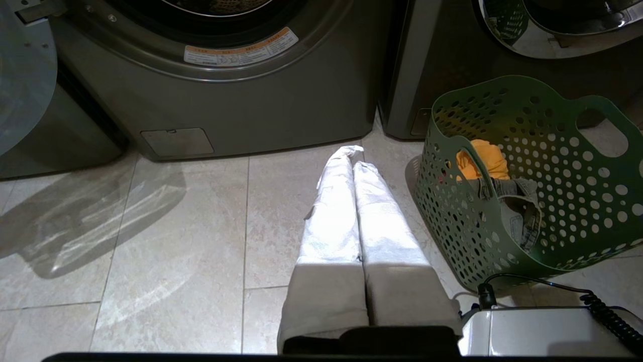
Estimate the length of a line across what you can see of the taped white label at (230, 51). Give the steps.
True size ~ 24.3 cm
Edge pixels: (184, 61), (298, 39)
Apparent size = sqrt((298 - 184)**2 + (61 - 39)**2) = 116 px
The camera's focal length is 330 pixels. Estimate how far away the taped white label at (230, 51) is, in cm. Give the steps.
Distance from the camera = focal length * true size / apparent size = 330 * 24.3 / 116 = 69.1 cm
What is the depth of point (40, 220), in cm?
87.1
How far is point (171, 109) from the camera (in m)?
0.77
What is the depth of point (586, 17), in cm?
64.0
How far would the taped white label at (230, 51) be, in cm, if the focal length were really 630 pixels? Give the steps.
Distance from the camera = focal length * true size / apparent size = 630 * 24.3 / 116 = 132.0 cm
